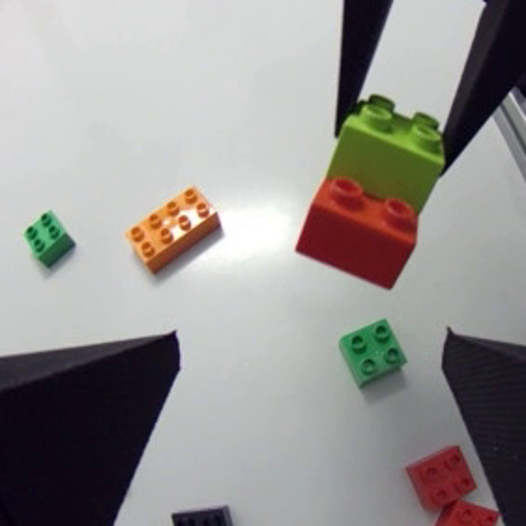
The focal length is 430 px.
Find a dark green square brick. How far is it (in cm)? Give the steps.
Position in the image: (371, 349)
Opposite edges: (359, 327), (383, 374)
Size in pixels = sqrt((383 - 359)^2 + (374 - 327)^2) = 53 px
Real size: about 3.2 cm
Distance from the camera = focal length * real size / size in pixels = 430 * 3.2 / 53 = 26.0 cm
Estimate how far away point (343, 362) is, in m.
0.263
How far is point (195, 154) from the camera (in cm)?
34.5
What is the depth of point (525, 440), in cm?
6.6
